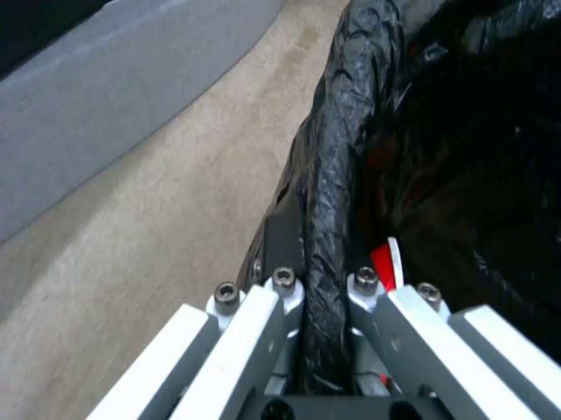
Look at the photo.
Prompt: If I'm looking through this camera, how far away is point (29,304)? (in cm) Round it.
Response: 40

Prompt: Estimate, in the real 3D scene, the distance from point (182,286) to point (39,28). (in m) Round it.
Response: 0.31

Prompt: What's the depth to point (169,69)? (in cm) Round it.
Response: 51

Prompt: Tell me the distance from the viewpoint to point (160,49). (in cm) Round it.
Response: 48

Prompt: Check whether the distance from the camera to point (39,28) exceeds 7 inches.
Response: yes

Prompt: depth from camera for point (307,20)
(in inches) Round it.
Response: 32

